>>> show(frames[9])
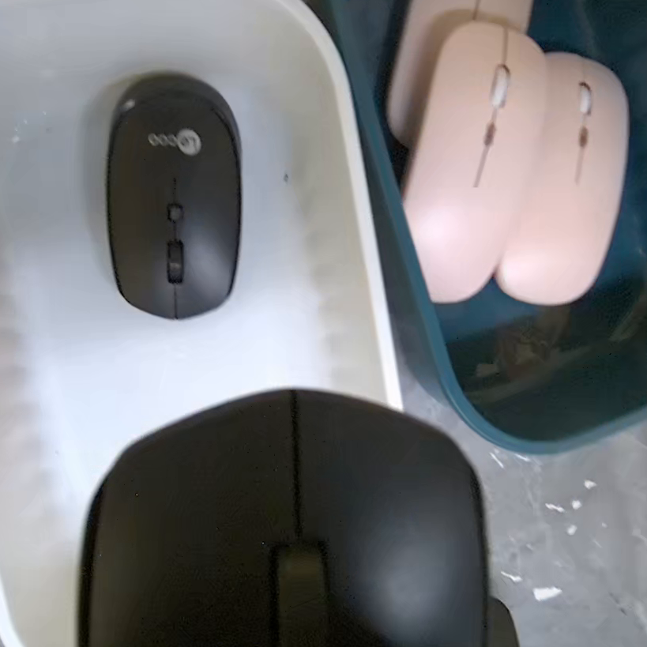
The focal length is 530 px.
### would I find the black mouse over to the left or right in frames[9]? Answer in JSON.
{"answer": "left"}

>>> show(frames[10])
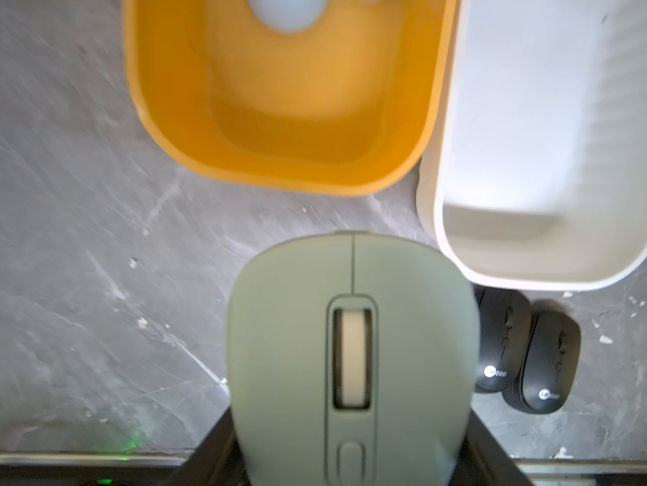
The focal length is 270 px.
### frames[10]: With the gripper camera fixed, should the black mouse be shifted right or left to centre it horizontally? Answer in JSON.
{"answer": "left"}

